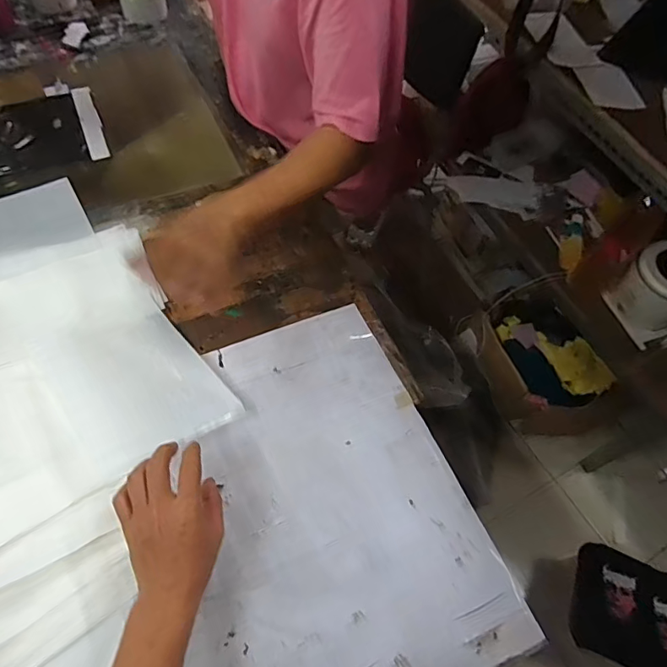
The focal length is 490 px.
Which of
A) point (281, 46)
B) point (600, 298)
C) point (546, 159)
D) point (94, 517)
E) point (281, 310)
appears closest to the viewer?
point (94, 517)

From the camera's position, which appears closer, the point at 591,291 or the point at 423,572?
the point at 423,572

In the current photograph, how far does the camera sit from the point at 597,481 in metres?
1.423

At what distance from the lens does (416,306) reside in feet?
5.682

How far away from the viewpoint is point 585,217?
4.611ft

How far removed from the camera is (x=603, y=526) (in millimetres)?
1368

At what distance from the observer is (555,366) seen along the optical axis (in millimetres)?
1504

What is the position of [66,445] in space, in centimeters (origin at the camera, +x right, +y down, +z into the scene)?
(-30.1, 12.8, 53.7)

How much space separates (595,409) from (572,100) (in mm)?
833

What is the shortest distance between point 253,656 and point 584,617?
0.981 m

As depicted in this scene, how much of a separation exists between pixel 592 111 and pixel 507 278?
65.8cm

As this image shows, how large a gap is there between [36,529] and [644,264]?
125.8 centimetres

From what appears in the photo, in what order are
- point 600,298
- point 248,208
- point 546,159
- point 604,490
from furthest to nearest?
point 546,159 > point 604,490 > point 600,298 > point 248,208

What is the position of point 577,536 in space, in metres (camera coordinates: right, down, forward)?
(0.702, 0.589, 1.382)

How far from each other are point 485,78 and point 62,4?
39.81 inches

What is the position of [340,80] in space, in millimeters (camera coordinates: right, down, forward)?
(8, -325, 682)

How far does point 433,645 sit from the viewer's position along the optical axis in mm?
480

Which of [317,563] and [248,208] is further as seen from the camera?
[248,208]

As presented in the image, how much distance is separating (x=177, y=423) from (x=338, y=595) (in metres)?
0.263

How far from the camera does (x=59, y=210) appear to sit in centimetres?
77.6

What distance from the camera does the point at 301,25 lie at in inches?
27.48

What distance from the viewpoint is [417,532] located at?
0.538m

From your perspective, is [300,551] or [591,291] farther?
[591,291]
